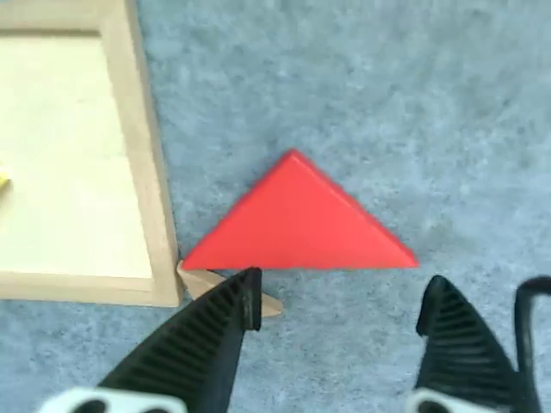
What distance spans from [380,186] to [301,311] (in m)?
0.072

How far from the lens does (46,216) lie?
15.7 centimetres

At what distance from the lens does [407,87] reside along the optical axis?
12.9 centimetres

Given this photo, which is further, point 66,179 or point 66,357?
point 66,357

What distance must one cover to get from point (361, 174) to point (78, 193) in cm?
10.9

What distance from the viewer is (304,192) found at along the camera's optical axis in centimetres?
14.1

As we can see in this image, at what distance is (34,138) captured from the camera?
0.462 ft

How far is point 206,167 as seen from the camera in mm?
146

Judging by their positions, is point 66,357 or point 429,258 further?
point 66,357

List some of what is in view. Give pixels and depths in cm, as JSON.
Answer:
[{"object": "red triangle", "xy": [297, 224], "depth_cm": 14.8}, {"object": "brown triangle", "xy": [198, 280], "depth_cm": 16.3}]

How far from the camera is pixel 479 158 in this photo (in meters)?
0.140

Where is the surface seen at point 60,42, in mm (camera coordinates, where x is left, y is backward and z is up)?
(71, -124, 52)

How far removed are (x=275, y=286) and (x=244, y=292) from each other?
0.207 feet

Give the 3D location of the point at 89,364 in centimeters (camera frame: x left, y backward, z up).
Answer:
(10.4, -20.6, -8.3)

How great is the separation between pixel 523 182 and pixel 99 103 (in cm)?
15.4

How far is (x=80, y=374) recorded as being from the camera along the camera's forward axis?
21.0 centimetres

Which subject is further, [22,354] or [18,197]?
[22,354]

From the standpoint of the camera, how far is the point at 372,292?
17.3cm
